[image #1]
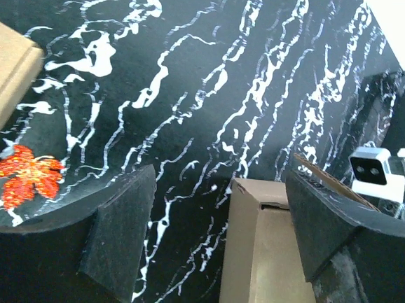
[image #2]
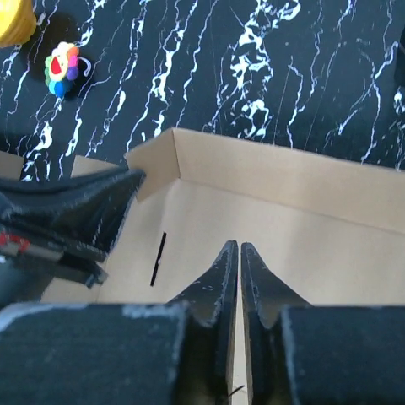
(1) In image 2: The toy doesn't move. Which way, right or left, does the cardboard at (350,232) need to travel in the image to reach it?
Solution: Left.
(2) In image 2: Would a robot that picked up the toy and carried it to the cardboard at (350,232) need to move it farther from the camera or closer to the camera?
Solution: Closer.
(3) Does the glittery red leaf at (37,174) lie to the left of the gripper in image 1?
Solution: Yes.
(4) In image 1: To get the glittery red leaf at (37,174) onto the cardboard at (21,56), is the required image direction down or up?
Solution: Up.
